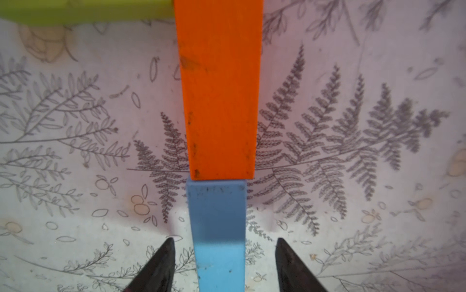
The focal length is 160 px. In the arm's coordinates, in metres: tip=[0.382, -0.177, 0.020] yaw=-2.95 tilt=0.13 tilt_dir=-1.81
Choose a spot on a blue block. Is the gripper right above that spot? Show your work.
Blue block: pixel (218, 222)
Spot straight below the gripper: (227, 243)
Gap right in the image ~ -0.005 m
Gap up in the image ~ 0.023 m
Image right, in the arm's axes = (cos(yaw), sin(yaw)) = (cos(-2.95), sin(-2.95)) = (-0.982, -0.190)
Image up, in the arm's axes = (-sin(yaw), cos(yaw)) = (0.190, -0.982)
Move = gap right * image right + gap up * image up = -0.005 * (-0.982, -0.190) + 0.023 * (0.190, -0.982) = (0.009, -0.022) m
New position = tip + move = (0.382, -0.177) + (0.009, -0.022) = (0.391, -0.199) m
Length of the move = sqrt(0.009**2 + (-0.022)**2) = 0.024 m
Lined up (within 0.02 m)? 0.024 >= 0.02, so no
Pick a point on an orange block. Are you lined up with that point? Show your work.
Orange block: pixel (219, 88)
Spot straight below the gripper: (227, 243)
Gap right in the image ~ -0.003 m
Gap up in the image ~ 0.080 m
Image right, in the arm's axes = (cos(yaw), sin(yaw)) = (cos(-2.95), sin(-2.95)) = (-0.982, -0.190)
Image up, in the arm's axes = (-sin(yaw), cos(yaw)) = (0.190, -0.982)
Move = gap right * image right + gap up * image up = -0.003 * (-0.982, -0.190) + 0.080 * (0.190, -0.982) = (0.018, -0.078) m
New position = tip + move = (0.382, -0.177) + (0.018, -0.078) = (0.400, -0.255) m
Length of the move = sqrt(0.018**2 + (-0.078)**2) = 0.080 m
Lined up (within 0.02 m)? 0.080 >= 0.02, so no
